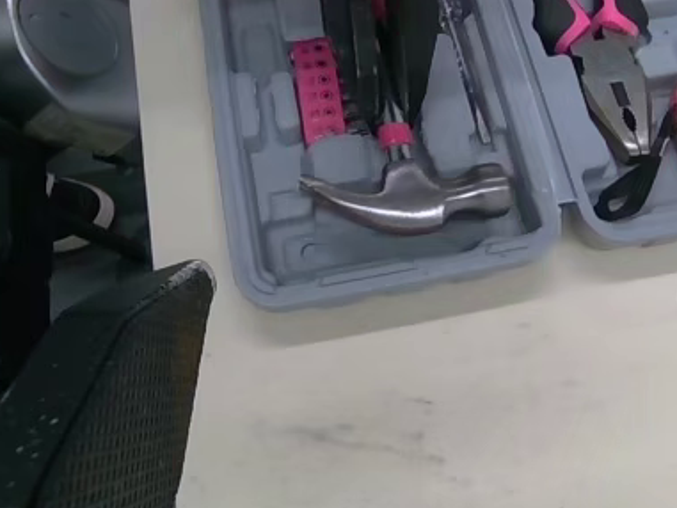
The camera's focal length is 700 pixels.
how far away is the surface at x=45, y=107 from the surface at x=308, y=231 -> 201 mm
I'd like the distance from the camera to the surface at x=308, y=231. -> 262 mm
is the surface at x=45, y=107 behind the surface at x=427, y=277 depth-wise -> Yep
